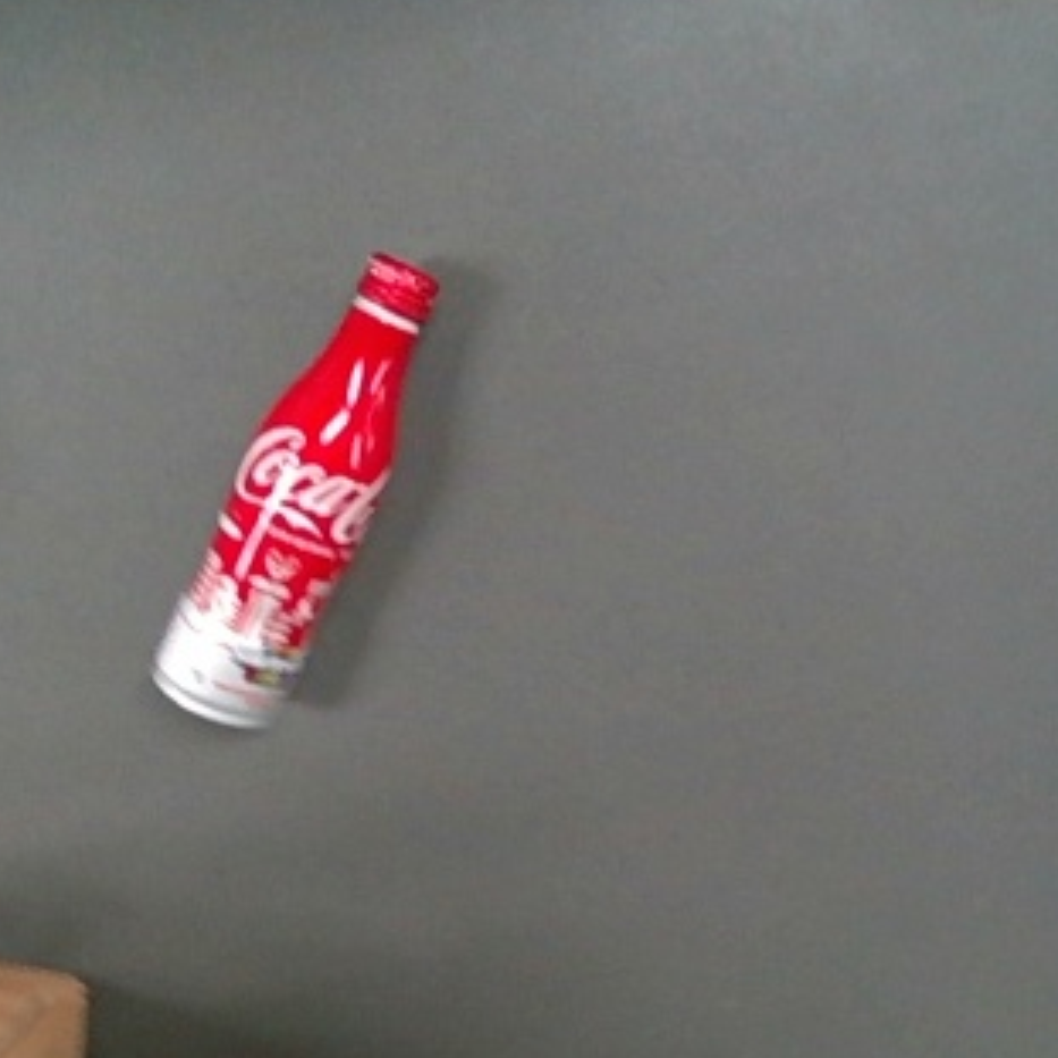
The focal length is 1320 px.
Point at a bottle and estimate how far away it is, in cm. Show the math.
Location: (314, 471)
Edge pixels: (201, 715), (411, 265)
Span in pixels = sqrt((411 - 201)^2 + (715 - 265)^2) = 497 px
Actual span: about 18.6 cm
Depth = focal length * actual span / span in pixels = 1320 * 18.6 / 497 = 49.4 cm
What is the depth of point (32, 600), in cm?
54.4
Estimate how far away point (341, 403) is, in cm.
48.3
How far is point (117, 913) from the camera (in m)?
0.58
